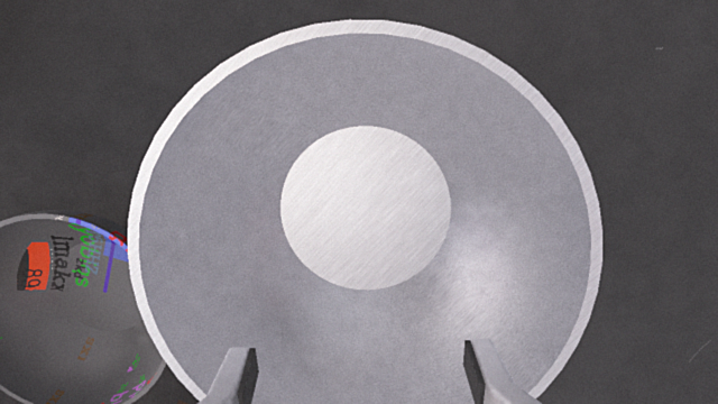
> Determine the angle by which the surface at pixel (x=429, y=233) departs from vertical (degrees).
90
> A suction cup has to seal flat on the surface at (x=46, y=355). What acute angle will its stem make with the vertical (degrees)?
52
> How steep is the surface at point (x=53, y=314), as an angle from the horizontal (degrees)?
36
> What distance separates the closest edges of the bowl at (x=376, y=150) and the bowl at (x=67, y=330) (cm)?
1.7
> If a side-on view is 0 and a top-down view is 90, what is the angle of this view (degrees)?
75
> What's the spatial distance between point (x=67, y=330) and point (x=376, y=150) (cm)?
19.7
